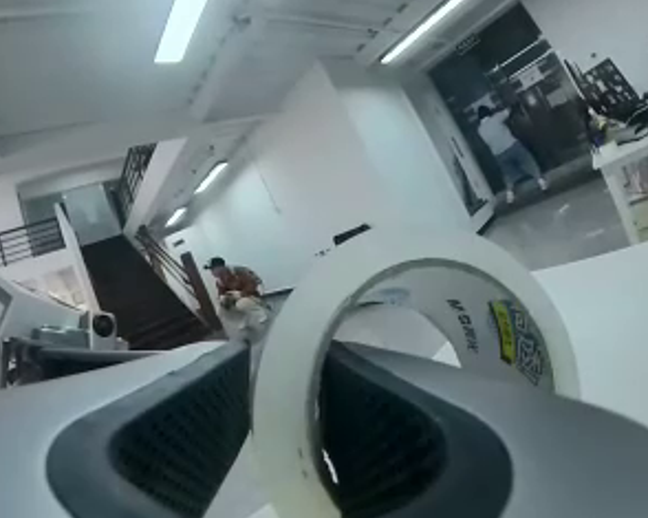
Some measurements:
I want to know how far the spot at (3, 126) is from the camera.

1.72 m.

I want to know how far the spot at (232, 5) is from the camera.

1.83 m.

I want to know how far the spot at (120, 162) is from the camera.

5.69 m.

